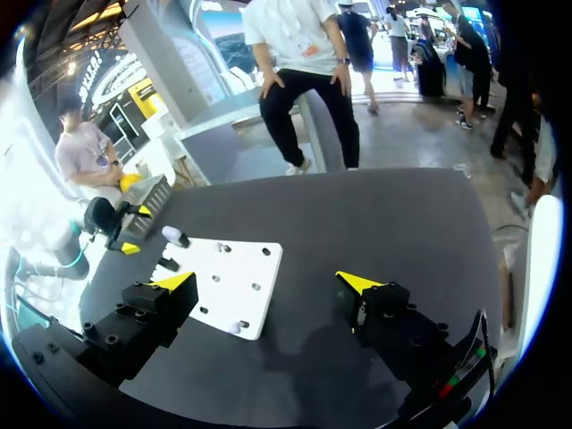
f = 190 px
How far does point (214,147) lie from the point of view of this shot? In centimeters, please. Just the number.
177.3
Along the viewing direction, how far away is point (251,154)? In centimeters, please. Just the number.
202.2
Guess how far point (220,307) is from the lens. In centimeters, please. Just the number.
26.4
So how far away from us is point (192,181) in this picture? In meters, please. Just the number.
2.117
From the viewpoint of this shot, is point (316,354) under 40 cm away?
yes
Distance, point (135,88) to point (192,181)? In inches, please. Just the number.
164.7
